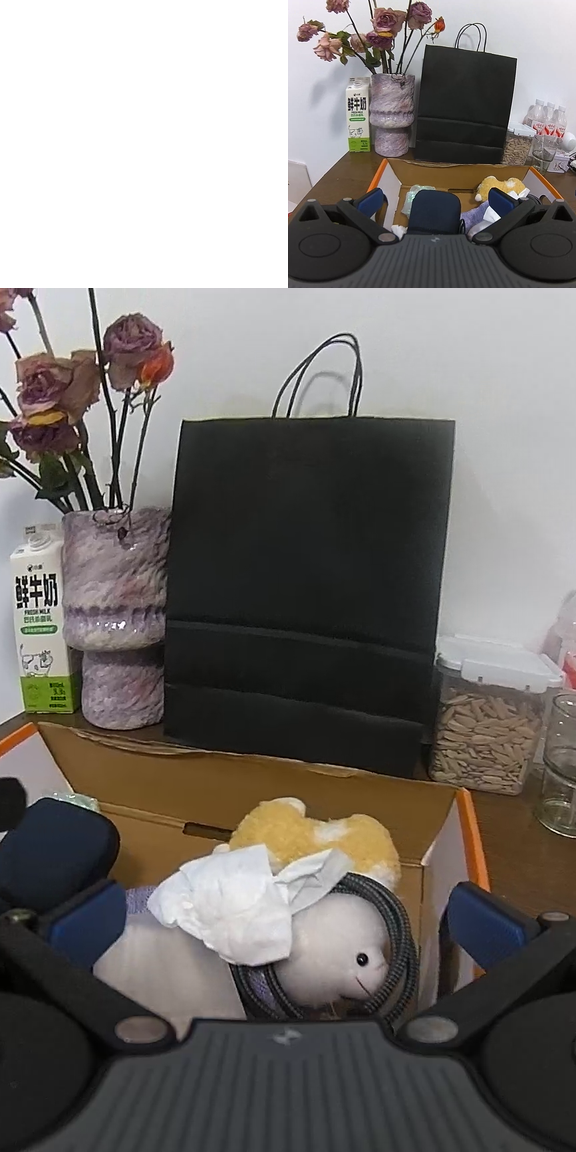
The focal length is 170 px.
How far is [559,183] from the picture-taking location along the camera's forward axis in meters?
0.397

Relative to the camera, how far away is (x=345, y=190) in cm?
32.0

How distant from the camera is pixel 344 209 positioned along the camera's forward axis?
7.9 centimetres

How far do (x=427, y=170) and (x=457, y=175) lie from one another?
64mm

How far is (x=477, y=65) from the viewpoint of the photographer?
0.389 m

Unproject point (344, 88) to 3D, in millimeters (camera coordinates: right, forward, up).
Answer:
(-324, 522, 205)

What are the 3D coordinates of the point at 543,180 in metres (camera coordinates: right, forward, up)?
(0.233, 0.282, -0.074)

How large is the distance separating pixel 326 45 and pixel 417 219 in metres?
0.391

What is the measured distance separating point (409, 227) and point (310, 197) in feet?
0.795

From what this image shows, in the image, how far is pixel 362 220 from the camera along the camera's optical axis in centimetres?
6.9

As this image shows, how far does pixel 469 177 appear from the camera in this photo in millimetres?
341

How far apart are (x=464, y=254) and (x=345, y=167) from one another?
0.437 meters

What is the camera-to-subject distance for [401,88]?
410 mm

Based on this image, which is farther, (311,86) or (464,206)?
(311,86)

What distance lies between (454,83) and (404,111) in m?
0.153

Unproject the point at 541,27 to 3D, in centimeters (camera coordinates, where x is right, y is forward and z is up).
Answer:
(40.6, 39.7, 44.3)

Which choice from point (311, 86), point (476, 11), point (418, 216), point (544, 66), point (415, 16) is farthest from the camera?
point (311, 86)

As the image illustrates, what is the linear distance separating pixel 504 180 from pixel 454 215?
184 millimetres

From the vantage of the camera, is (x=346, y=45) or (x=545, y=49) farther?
(x=545, y=49)

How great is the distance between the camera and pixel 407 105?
17.40 inches

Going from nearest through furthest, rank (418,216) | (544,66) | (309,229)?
1. (309,229)
2. (418,216)
3. (544,66)

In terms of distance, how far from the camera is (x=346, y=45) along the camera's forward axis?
32.1cm

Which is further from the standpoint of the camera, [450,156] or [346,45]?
[450,156]
